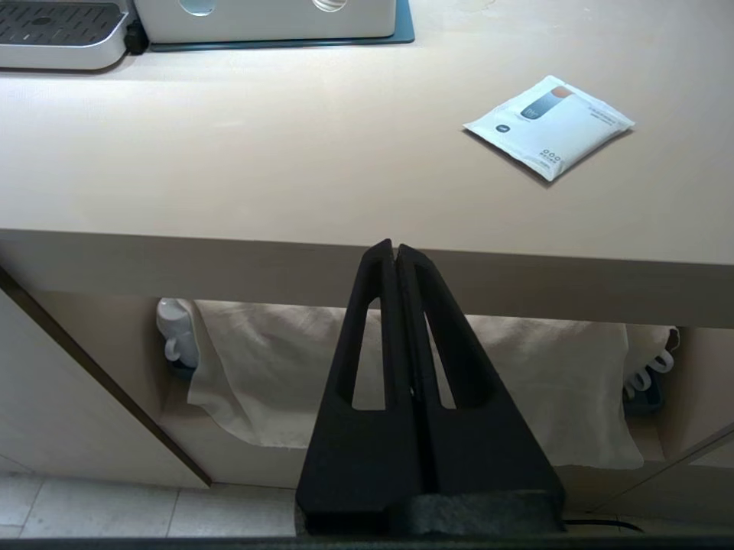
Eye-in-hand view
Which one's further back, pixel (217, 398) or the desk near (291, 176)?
pixel (217, 398)
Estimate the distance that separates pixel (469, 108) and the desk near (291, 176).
about 0.188 m
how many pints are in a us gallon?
8 pints
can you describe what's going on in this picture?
a black gripper is pointing towards a pale countertop with a small white packet lying on it and some silver equipment along the back. below the counter is an open shelf where a beige cloth is draped over some things, with white cups peeking out at the sides. a bit of light tiled floor shows at the bottom.
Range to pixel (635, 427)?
about 0.788 m
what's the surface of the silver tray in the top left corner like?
it has a dark grey panel dotted with small holes or slots.
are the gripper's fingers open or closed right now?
they're closed, with the two black fingers pressed together.
